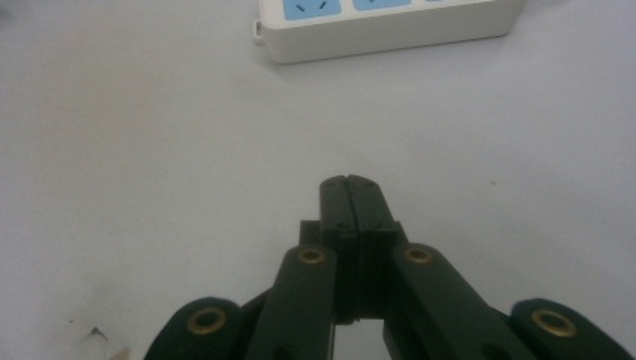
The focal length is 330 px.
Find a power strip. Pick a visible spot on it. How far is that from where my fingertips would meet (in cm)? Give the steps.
Where the fingertips would meet: pixel (343, 198), depth ≈ 11.2 cm
Power strip: pixel (308, 30), depth ≈ 19.4 cm
Forward = object depth − fingertip depth = 19.4 − 11.2 = 8.2 cm
Right of the fingertips ≈ -1.4 cm
Down from the fingertips ≈ -9.5 cm
Straight-line distance = √(forward² + right² + down²) = √(8.2² + (-1.4)² + (-9.5)²) = 12.6 cm
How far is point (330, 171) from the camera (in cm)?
17.6
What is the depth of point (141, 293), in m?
0.151
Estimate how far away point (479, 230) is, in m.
0.156
